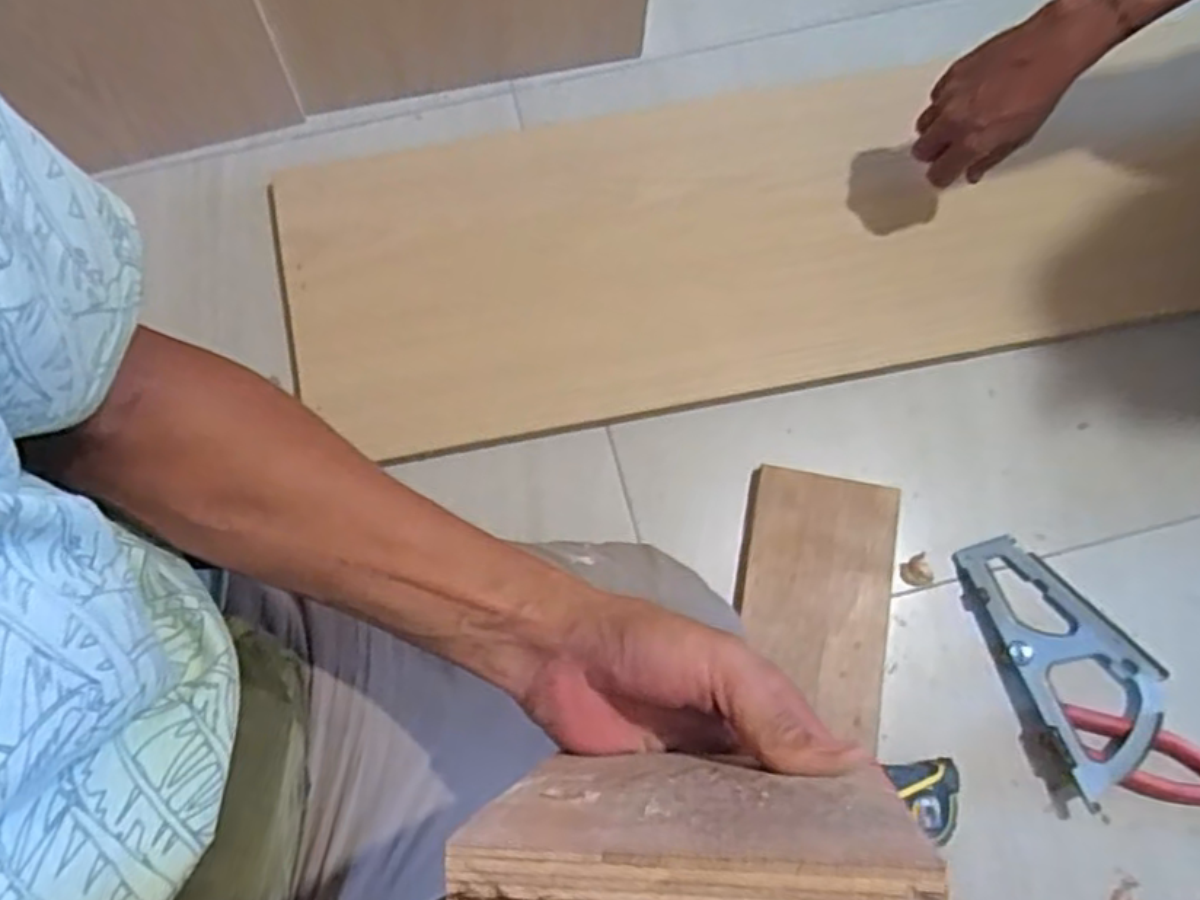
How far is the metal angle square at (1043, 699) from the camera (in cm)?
76.5
